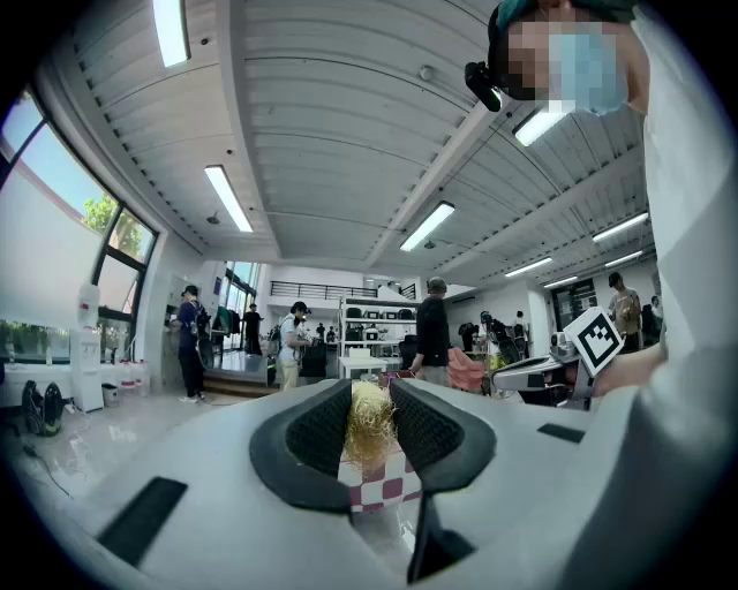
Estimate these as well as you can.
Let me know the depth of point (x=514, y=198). 1.86 m
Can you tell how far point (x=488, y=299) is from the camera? 5.14 m
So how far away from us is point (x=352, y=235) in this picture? 3.07 m
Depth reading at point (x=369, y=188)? 2.00 m
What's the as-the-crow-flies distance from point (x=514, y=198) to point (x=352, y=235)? 2.68 m
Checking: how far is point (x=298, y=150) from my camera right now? 1.41 m
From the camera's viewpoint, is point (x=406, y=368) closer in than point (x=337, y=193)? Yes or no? no
